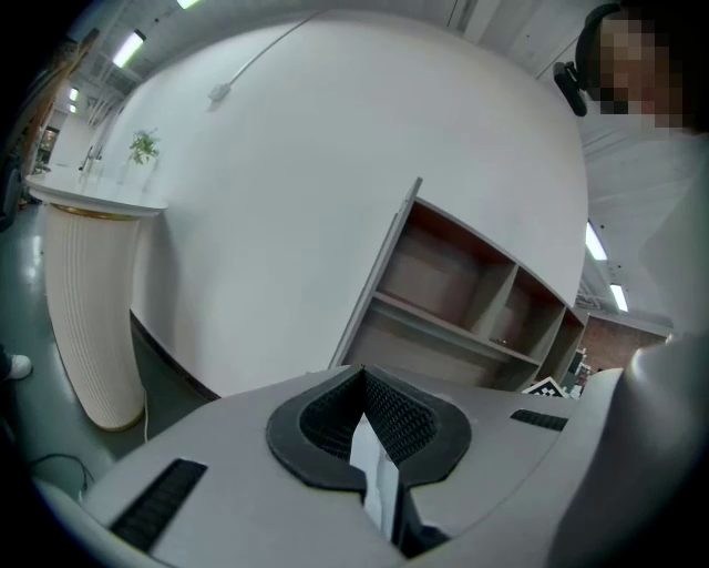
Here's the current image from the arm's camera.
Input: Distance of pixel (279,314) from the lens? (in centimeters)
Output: 47.1 centimeters.
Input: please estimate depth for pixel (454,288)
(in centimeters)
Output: 45.8 centimeters.
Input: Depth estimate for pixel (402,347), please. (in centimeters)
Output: 47.2 centimeters.
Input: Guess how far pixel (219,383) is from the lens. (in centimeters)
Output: 49.7 centimeters.
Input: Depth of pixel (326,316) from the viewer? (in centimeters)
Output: 47.0 centimeters.
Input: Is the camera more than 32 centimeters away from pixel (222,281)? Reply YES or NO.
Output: YES.
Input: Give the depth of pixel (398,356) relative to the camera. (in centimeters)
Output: 47.4 centimeters.
